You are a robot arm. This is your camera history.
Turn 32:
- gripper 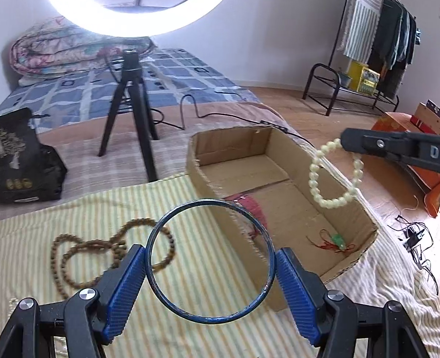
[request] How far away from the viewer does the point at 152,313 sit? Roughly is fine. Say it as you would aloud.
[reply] Nineteen centimetres.
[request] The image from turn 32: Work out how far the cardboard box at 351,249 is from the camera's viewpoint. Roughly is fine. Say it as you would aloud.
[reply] Twenty-seven centimetres.
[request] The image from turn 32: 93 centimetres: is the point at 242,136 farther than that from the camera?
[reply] No.
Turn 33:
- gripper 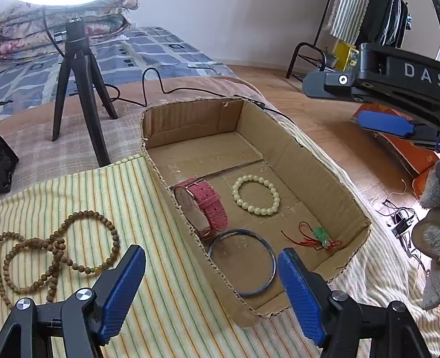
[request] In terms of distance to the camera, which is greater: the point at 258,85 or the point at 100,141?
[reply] The point at 258,85.
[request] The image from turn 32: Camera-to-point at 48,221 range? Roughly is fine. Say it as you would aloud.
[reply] Twenty-four centimetres.
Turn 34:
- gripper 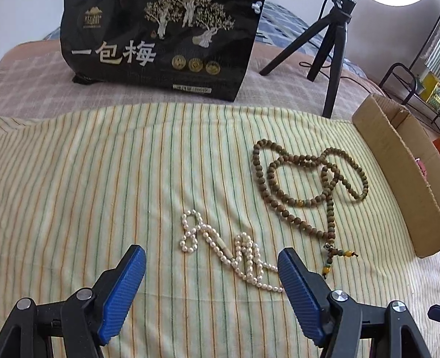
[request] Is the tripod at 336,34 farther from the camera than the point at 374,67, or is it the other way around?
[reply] The point at 374,67.
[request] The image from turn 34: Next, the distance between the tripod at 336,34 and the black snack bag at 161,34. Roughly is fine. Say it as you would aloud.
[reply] Twenty-four centimetres.
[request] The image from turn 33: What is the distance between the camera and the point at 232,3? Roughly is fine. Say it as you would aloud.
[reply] One hundred thirty-two centimetres.
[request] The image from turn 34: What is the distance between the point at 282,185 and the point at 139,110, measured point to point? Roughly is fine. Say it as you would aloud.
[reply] Seventeen centimetres.
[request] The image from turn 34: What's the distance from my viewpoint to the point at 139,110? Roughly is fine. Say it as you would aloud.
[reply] Twenty-two centimetres.
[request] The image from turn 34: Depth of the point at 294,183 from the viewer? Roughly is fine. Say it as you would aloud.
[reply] Twenty-two centimetres.
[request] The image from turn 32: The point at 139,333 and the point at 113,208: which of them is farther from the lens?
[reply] The point at 113,208.
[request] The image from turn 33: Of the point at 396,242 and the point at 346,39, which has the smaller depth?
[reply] The point at 396,242.
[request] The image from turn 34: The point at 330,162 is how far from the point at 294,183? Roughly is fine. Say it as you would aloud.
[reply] Seven centimetres.
